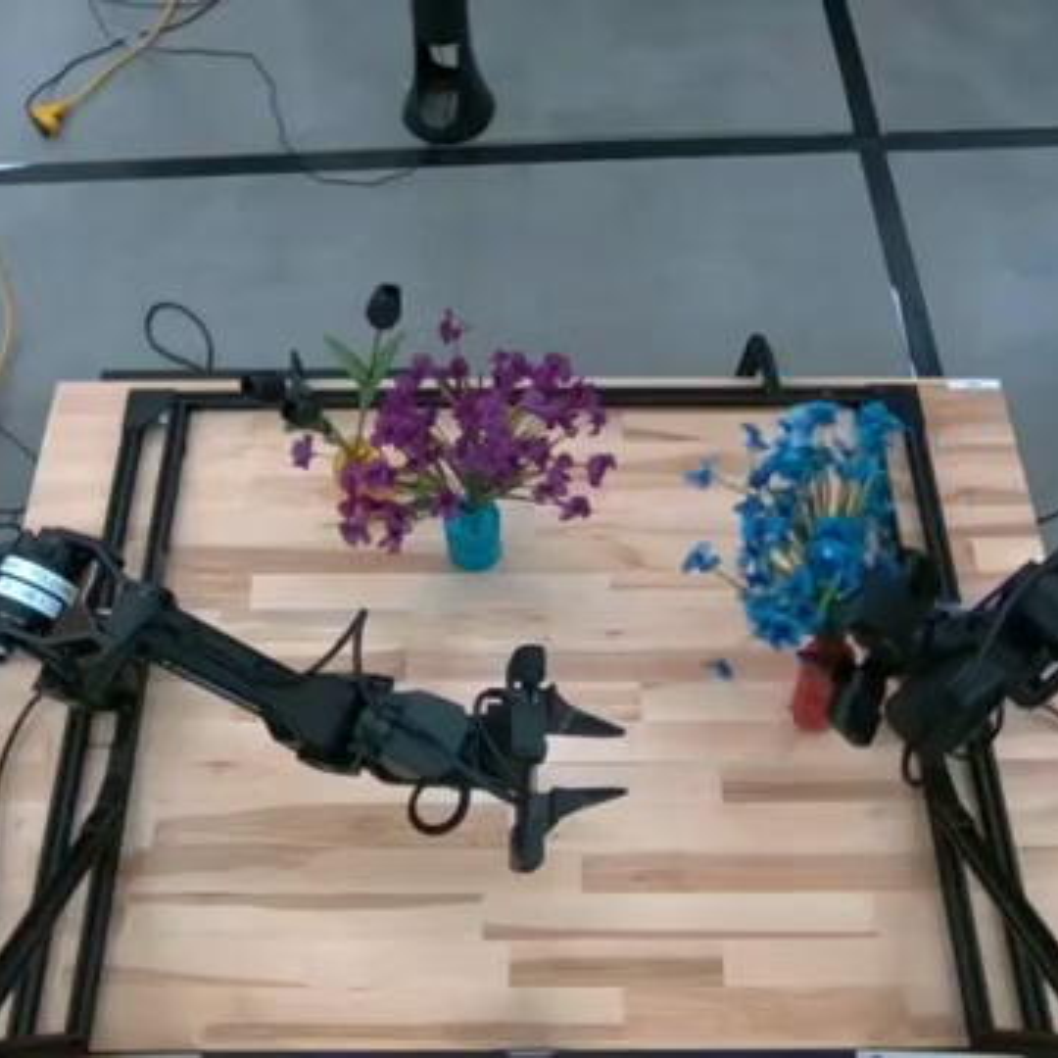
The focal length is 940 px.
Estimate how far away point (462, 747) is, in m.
0.76
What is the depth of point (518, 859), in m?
0.73
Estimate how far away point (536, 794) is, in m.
0.76
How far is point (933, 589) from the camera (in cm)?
83.5
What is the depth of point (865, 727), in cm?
78.2
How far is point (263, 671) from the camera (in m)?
0.73
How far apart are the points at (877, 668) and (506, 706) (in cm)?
32.4
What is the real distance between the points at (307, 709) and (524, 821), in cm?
19.4
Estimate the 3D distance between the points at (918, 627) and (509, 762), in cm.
35.3
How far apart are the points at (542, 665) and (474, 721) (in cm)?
7.7
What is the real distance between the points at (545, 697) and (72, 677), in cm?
44.9
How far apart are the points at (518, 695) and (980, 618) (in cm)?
35.3
